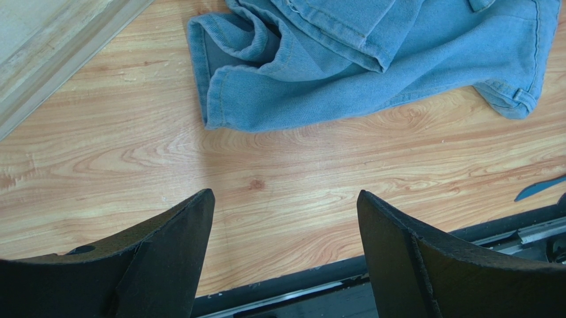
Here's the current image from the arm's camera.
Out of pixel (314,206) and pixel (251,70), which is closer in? pixel (251,70)
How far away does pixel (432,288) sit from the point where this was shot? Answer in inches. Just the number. 2.9
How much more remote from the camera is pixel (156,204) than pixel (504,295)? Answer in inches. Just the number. 9.5
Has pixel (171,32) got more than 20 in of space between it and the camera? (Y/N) N
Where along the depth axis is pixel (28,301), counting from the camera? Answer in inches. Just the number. 1.8
